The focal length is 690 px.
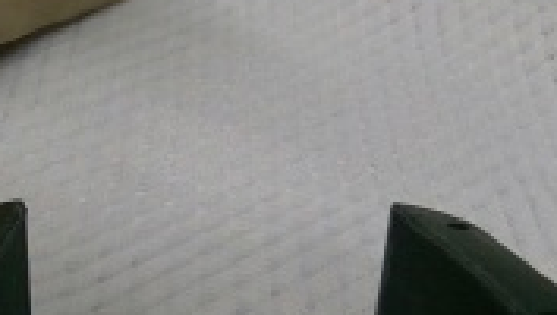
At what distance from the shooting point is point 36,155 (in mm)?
143

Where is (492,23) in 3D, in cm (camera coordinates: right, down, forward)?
(5.5, -3.5, 19.9)

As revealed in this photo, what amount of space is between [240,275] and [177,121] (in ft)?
0.139

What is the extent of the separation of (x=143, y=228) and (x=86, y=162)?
21mm

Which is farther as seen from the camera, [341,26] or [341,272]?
[341,26]

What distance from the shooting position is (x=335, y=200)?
150 mm

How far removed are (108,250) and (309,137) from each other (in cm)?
5.5

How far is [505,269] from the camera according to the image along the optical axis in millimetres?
85

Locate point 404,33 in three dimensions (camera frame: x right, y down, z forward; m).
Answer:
(0.031, -0.032, 0.191)

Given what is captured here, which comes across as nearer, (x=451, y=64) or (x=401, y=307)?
(x=401, y=307)

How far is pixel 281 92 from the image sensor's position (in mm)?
169

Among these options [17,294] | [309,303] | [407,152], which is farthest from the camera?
[407,152]

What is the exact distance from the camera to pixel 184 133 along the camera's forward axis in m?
0.155

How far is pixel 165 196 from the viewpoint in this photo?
0.467 feet

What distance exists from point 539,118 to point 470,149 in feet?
0.073

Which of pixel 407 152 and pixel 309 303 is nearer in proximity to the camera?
pixel 309 303

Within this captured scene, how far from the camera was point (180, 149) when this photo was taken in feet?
0.498

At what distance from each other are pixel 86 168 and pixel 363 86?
71mm

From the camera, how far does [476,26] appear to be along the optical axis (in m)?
0.197

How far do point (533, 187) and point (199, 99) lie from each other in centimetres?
7.6

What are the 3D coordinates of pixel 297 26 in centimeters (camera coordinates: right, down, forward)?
(0.4, -3.3, 18.6)

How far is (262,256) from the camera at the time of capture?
0.137 metres

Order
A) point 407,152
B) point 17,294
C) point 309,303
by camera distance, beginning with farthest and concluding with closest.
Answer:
point 407,152 > point 309,303 > point 17,294
